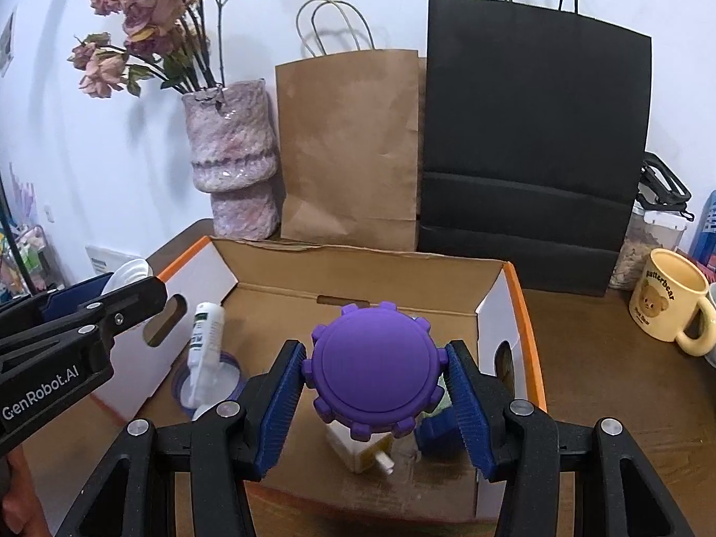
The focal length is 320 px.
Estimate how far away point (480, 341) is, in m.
0.279
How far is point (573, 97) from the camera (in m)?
0.245
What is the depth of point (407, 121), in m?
0.353
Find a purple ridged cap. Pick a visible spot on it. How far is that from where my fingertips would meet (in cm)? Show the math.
Where the fingertips would meet: at (377, 350), depth ≈ 12.9 cm
Purple ridged cap: at (375, 365), depth ≈ 10.6 cm
Forward = object depth − fingertip depth = 10.6 − 12.9 = -2.3 cm
Right of the fingertips ≈ -0.1 cm
Down from the fingertips ≈ -0.1 cm
Distance = √(forward² + right² + down²) = √((-2.3)² + (-0.1)² + (-0.1)²) = 2.3 cm
